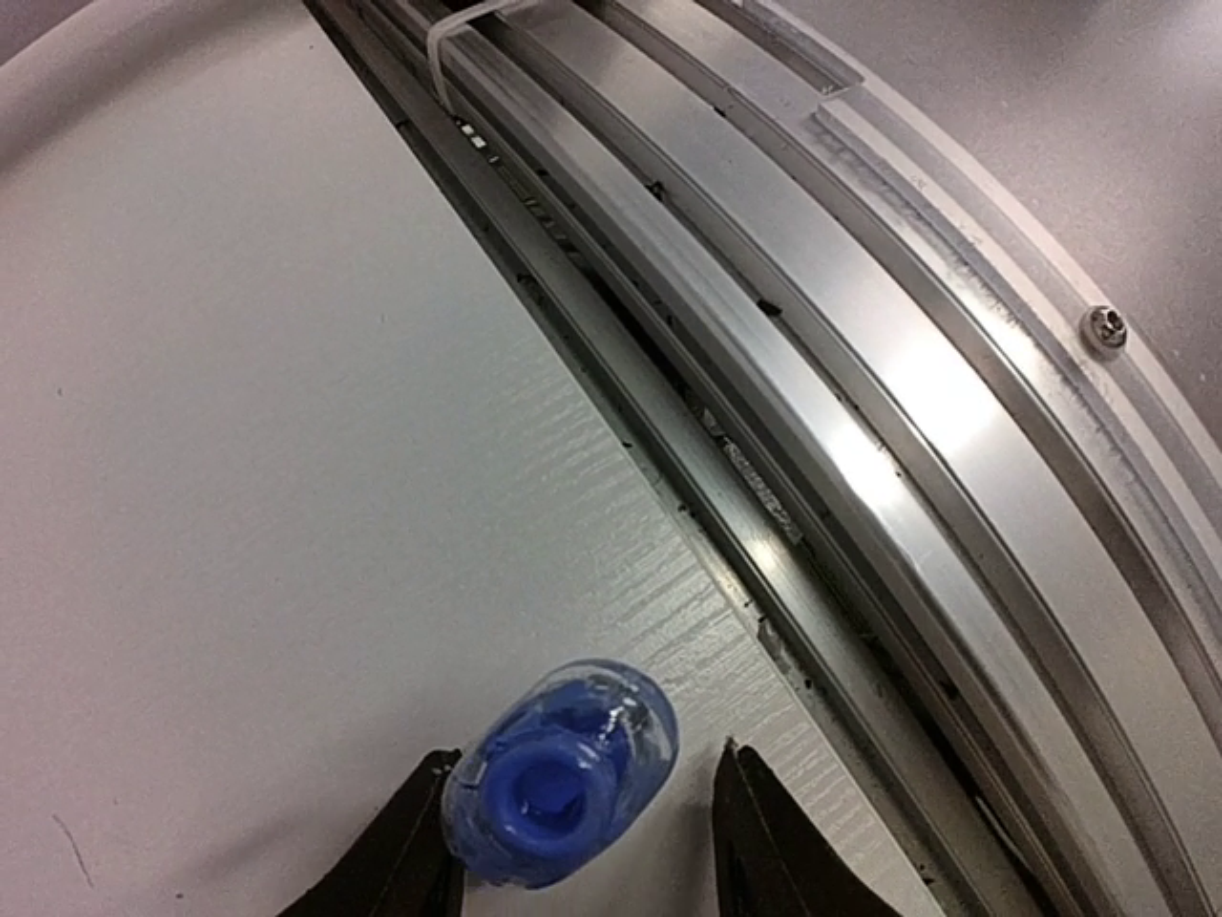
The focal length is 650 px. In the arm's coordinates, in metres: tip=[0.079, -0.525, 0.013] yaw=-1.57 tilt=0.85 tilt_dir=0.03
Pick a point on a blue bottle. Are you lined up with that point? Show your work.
Blue bottle: at (579, 755)
Going straight down, the gripper lands at: (590, 783)
Gap right in the picture: about 0.000 m
Gap up in the picture: about 0.007 m
Picture right, in the arm's axes = (cos(yaw), sin(yaw)) = (cos(-1.57), sin(-1.57)) = (0.001, -1.000)
Picture up, in the arm's axes = (-sin(yaw), cos(yaw)) = (1.000, 0.001)
Move = gap right * picture right + gap up * picture up = 0.000 * (0.001, -1.000) + 0.007 * (1.000, 0.001) = (0.007, 0.000) m
Target = tip + move = (0.079, -0.525) + (0.007, 0.000) = (0.086, -0.525) m
Distance to move = sqrt(0.007^2 + 0.000^2) = 0.007 m
Lined up (within 0.02 m)? 0.007 < 0.02, so yes
